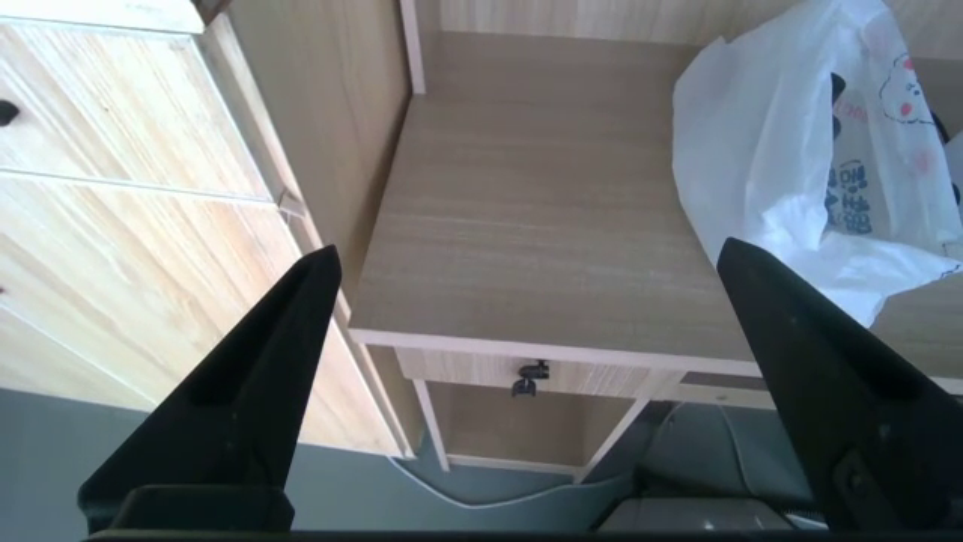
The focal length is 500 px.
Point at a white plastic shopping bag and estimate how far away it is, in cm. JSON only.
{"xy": [844, 204], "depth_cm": 49.8}
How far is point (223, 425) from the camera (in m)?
0.079
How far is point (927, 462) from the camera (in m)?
0.071
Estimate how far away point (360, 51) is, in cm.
44.2
